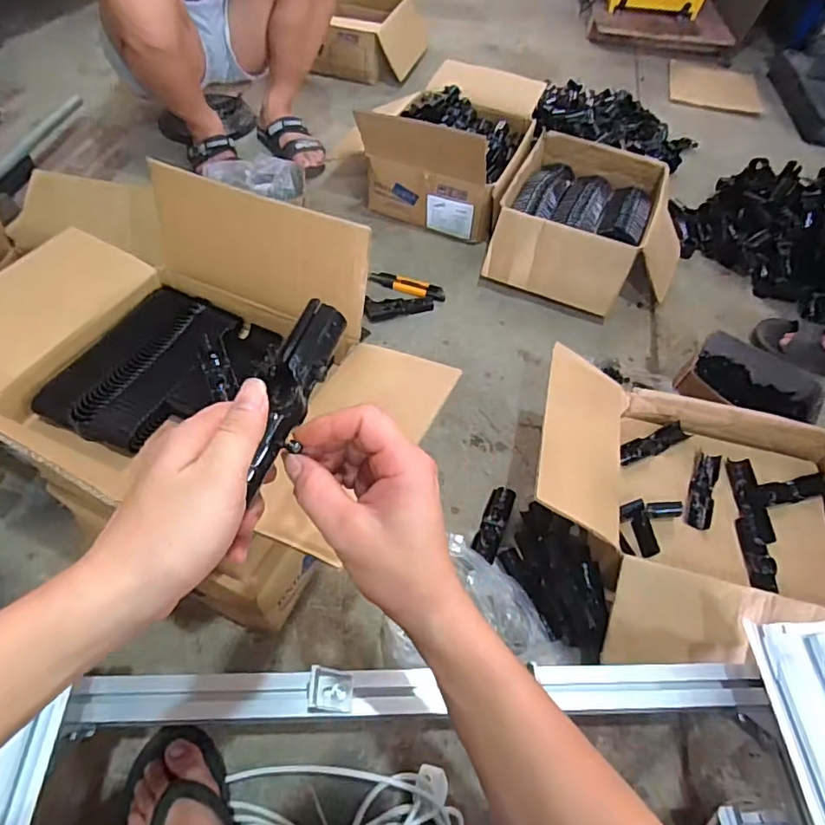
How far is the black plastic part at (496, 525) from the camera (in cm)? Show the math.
Endpoints: (509, 488), (482, 557)
Real size ≈ 10.8 cm
Size in pixels = √((509 − 482)² + (557 − 488)²) = 74 px
Focal length ≈ 560 px
Distance = focal length × real size ÷ size in pixels = 560 × 10.8 ÷ 74 = 81.7 cm
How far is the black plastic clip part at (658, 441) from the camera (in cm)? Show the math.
Endpoints: (620, 459), (684, 430)
Real size ≈ 10.5 cm
Size in pixels = √((684 − 620)² + (459 − 430)²) = 70 px
Distance = focal length × real size ÷ size in pixels = 560 × 10.5 ÷ 70 = 84.0 cm
